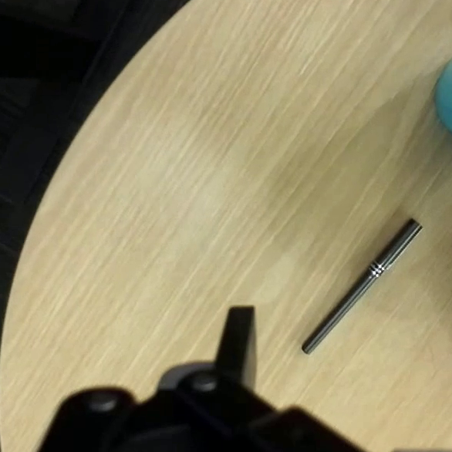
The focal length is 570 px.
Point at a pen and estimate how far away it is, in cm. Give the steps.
Pixel: (396, 247)
Edge pixels: (304, 352), (417, 222)
Size in the image = sqrt((417 - 304)**2 + (352 - 222)**2) = 172 px
True size ~ 13.5 cm
Distance from the camera = focal length * true size / size in the image = 570 * 13.5 / 172 = 44.7 cm
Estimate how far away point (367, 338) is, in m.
0.459
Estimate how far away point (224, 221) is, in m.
0.426
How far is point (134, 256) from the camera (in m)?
0.428
